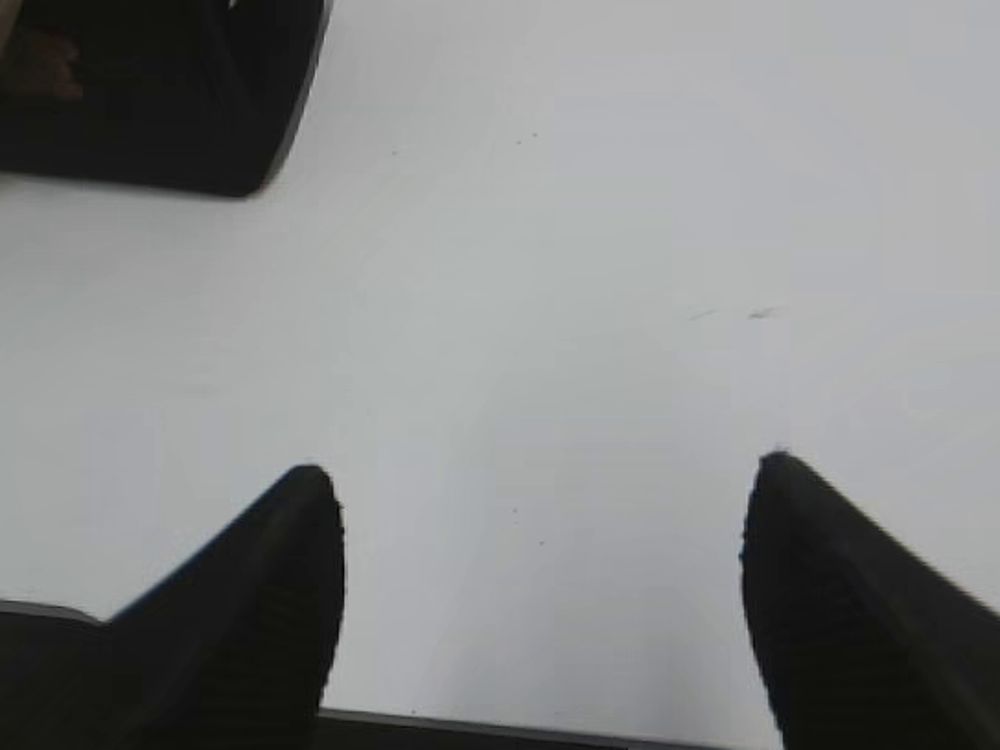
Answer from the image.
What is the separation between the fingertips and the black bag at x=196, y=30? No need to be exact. The black bag at x=196, y=30 sits 0.31 m from the gripper's fingertips.
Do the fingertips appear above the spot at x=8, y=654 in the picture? Yes.
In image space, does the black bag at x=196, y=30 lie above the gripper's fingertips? Yes.
